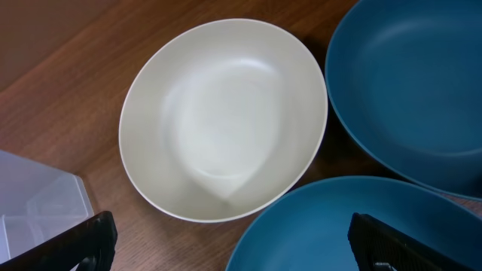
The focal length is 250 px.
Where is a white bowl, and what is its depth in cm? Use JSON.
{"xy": [224, 110], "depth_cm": 27.7}
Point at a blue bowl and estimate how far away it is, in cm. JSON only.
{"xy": [404, 67], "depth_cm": 24.2}
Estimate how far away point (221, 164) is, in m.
0.257
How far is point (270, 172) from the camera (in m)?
0.236
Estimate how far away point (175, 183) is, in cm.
24.7
